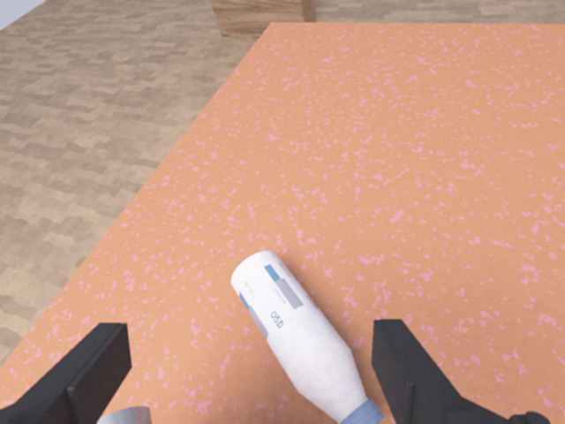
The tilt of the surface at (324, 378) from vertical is 66 deg.
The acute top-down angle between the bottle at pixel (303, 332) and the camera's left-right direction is 56 deg.
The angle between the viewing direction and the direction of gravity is 38 deg.
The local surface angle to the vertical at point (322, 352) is 78 deg.
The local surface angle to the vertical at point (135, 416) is 30 deg.
